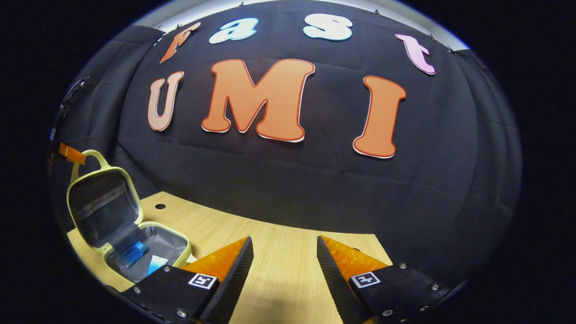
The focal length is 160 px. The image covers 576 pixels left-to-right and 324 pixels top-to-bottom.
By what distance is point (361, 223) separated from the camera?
55.9 cm

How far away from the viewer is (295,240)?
56.0cm

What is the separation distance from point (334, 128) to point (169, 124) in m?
0.675

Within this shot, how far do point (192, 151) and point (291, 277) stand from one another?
0.629 metres

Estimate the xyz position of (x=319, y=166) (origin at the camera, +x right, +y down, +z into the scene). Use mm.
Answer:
(103, 15, 521)

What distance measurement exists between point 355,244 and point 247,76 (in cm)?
83.9

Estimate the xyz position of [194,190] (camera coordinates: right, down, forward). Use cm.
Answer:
(-41.8, 13.9, 61.7)

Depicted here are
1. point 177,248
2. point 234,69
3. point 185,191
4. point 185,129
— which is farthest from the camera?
point 185,191

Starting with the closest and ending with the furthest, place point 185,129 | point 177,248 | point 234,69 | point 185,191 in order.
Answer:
point 177,248 → point 234,69 → point 185,129 → point 185,191

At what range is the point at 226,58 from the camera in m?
0.465

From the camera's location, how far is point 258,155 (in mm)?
535

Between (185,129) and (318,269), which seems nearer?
(318,269)

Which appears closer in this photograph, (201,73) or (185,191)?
(201,73)

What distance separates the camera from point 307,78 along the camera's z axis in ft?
1.494

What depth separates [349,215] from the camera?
55.7 centimetres

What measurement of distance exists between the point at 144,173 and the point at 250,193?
68.5cm

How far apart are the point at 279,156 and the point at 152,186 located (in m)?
0.770

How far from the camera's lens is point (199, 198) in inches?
24.66

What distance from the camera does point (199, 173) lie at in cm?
58.7

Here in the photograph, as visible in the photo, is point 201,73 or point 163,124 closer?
point 201,73

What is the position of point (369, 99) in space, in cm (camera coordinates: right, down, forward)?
(27.0, -23.7, 44.7)

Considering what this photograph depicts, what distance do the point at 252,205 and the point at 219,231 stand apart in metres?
0.185

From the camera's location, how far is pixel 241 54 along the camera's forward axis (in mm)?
457
